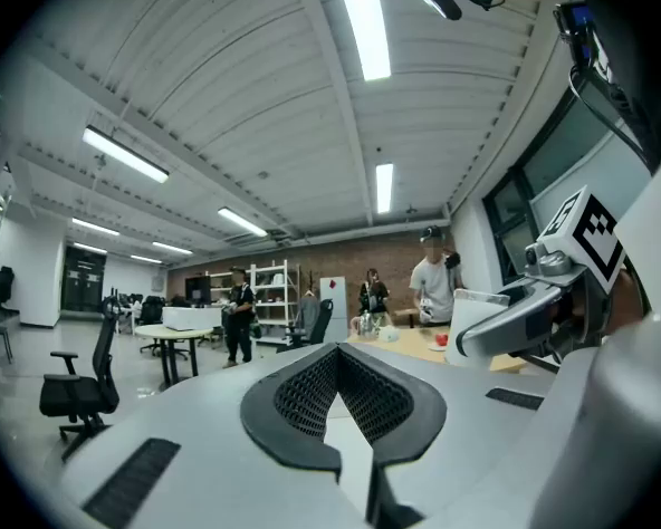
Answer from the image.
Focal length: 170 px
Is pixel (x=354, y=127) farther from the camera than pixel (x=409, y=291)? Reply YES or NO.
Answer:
NO.
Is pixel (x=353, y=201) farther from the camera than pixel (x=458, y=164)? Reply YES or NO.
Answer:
YES.
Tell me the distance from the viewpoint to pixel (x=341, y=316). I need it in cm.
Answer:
333 cm.
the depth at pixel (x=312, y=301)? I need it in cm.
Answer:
358 cm.
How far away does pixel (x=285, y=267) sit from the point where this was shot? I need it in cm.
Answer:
376 cm.
